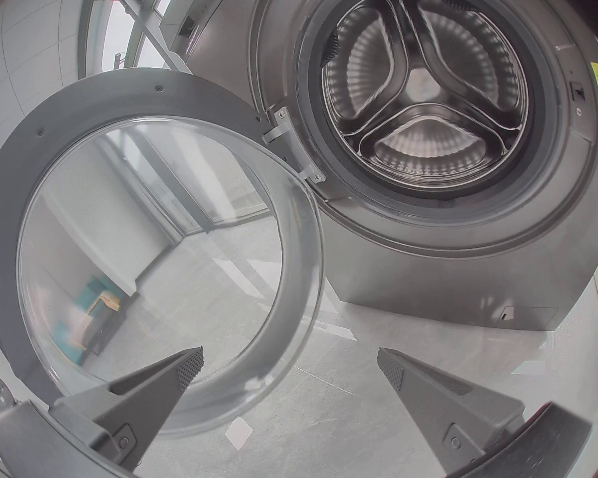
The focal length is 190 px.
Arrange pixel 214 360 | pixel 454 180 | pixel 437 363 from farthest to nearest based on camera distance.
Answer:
pixel 214 360 → pixel 437 363 → pixel 454 180

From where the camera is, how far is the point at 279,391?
1.402 ft

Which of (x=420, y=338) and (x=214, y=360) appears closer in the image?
(x=420, y=338)

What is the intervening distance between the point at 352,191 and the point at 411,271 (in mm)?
183

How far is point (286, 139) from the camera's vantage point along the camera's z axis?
0.840ft

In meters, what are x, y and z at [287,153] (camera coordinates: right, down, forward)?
(-0.015, -0.125, 0.266)

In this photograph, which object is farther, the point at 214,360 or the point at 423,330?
the point at 214,360

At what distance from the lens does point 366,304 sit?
47.9 cm

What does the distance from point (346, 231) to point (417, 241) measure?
0.12 metres

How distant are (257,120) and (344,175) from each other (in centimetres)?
14.4

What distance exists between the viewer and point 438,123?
0.34m

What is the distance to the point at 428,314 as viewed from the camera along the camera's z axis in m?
0.37

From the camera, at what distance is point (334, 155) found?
25.6cm

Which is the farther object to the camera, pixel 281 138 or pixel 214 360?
pixel 214 360

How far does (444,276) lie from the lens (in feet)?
0.91

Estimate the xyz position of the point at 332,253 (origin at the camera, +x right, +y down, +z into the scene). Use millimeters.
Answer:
(71, 31, 402)

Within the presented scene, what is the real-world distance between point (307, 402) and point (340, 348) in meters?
0.17

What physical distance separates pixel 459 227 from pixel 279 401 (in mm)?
556

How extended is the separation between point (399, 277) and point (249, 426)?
1.790 ft

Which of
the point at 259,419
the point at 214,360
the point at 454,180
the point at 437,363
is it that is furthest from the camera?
the point at 214,360

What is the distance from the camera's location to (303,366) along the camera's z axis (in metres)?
0.47

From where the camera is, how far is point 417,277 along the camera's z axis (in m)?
0.32

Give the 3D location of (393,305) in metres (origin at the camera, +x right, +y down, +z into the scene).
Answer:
(0.231, 0.159, 0.421)
